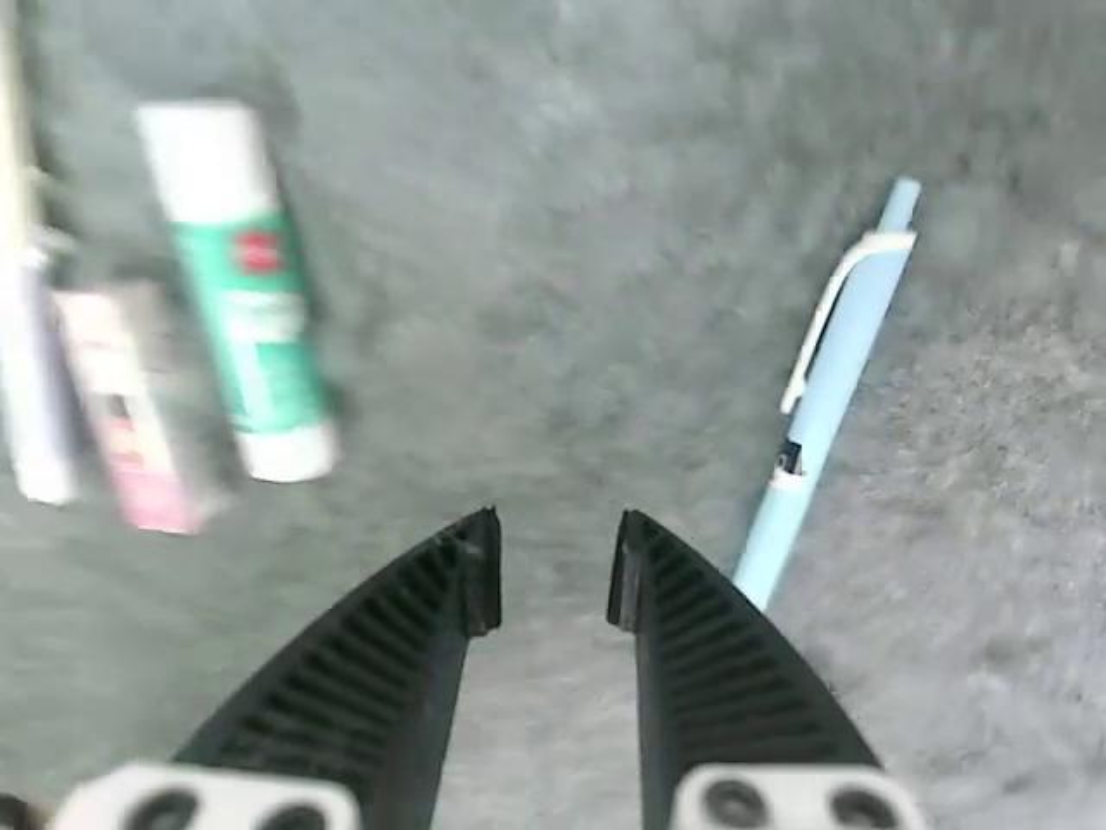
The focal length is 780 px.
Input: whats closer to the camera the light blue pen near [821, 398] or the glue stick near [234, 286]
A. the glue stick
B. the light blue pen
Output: A
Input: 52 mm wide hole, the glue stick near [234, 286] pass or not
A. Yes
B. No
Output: A
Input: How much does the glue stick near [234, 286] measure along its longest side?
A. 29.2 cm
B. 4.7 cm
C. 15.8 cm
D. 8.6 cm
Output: D
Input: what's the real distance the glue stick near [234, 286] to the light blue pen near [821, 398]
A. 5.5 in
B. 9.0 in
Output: A
